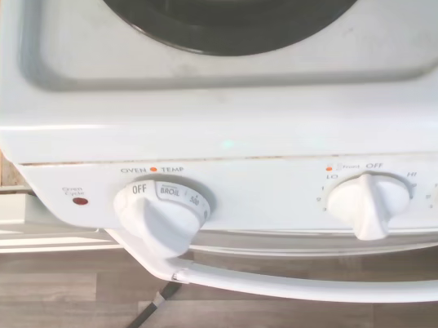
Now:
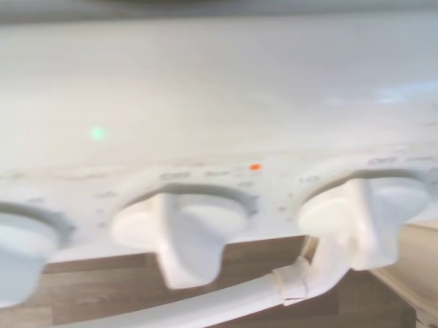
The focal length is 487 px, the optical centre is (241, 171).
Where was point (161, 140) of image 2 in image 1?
out of view
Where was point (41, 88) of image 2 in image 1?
out of view
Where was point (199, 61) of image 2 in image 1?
out of view
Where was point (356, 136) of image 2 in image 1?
out of view
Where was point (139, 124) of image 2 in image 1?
out of view
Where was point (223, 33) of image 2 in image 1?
out of view
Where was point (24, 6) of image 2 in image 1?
out of view
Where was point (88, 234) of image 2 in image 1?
out of view
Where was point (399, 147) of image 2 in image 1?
out of view
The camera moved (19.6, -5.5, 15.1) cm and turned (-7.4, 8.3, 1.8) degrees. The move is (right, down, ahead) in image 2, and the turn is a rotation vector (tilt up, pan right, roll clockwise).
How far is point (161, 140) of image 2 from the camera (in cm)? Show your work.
In image 1: out of view, so can't triangulate
Depth ≈ 13.9 cm
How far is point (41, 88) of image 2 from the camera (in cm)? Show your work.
In image 1: out of view, so can't triangulate
Depth ≈ 12.3 cm
